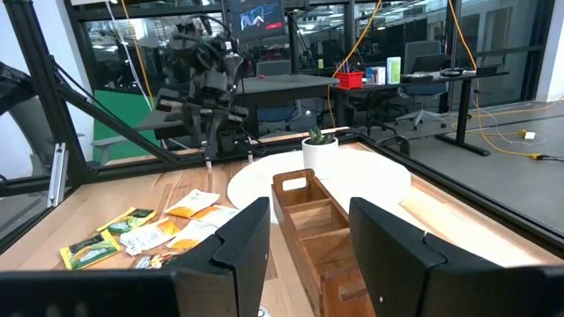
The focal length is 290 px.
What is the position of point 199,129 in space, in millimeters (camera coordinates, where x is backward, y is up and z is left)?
(-582, 62, 179)

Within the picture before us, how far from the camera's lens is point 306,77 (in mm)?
1379

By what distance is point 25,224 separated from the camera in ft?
1.70

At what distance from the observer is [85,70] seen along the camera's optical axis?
10.021 ft

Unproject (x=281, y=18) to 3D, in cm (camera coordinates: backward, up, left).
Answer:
(-106.0, 52.8, 2.1)

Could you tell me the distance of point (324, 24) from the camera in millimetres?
3509

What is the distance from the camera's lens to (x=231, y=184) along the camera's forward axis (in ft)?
1.99

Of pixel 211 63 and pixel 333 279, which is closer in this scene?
pixel 333 279

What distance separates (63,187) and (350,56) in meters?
2.57

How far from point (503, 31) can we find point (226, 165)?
17.054 feet

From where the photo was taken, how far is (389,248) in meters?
0.07

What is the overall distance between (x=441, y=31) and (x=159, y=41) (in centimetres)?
355.5

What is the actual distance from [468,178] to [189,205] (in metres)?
2.42

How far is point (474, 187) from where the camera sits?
7.028ft

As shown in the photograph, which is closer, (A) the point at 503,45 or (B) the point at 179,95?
(B) the point at 179,95

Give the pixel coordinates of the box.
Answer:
(313,224)

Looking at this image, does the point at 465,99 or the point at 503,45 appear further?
the point at 503,45

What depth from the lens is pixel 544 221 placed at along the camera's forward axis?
1.68 m
